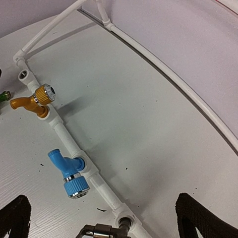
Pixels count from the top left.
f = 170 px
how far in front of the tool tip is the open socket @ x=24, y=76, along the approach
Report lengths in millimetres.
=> 388 mm
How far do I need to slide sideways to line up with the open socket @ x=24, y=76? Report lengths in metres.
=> 0.23 m left
